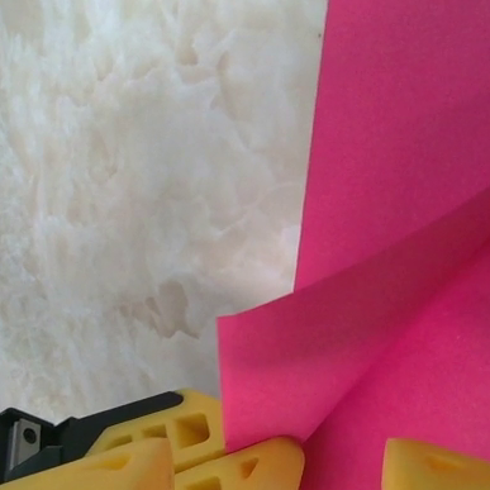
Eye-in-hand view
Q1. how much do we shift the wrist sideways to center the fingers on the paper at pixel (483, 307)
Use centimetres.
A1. right by 4.7 cm

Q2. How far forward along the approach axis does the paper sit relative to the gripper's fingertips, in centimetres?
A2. 3.0 cm

